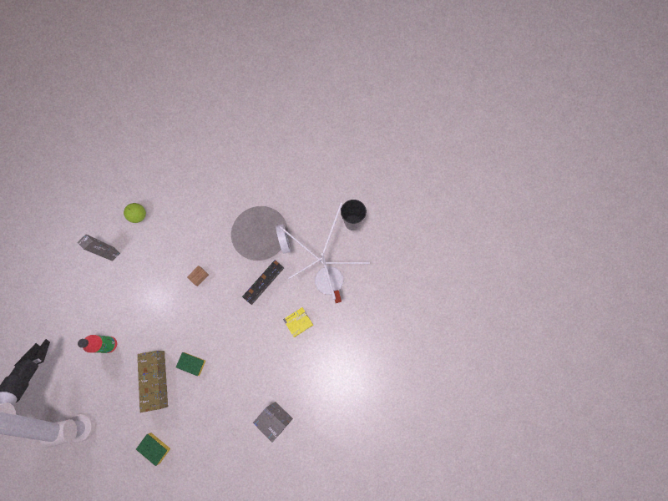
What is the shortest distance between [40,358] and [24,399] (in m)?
0.364

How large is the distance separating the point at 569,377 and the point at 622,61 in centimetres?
139.5

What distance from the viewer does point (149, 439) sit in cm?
143.6

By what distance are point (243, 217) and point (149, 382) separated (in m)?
0.703

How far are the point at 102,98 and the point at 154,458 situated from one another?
1533mm

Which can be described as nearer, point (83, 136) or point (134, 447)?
point (134, 447)

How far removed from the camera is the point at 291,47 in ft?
6.157

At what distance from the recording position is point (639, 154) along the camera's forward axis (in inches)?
66.11

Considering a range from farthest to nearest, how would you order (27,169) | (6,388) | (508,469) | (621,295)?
(27,169) → (621,295) → (508,469) → (6,388)

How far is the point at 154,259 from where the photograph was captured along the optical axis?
164.0 cm

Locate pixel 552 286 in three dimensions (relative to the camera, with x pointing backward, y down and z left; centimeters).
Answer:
(-155.4, 13.9, -83.3)

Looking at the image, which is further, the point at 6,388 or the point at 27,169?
the point at 27,169

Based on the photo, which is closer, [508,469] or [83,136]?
[508,469]

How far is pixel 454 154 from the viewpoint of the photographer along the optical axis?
67.29 inches

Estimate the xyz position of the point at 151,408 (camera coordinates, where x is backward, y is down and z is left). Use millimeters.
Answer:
(-1429, 555, 640)

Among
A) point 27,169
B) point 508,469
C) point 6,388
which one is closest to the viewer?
point 6,388

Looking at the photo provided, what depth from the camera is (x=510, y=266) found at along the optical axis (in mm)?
1580

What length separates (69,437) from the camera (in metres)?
1.350

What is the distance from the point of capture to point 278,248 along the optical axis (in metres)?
1.618

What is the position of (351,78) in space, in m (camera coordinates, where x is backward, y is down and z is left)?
(-1.823, -0.772, -0.080)

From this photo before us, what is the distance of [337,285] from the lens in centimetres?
157.1

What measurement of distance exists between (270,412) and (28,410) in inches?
37.32

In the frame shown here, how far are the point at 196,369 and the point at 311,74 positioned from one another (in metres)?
1.338
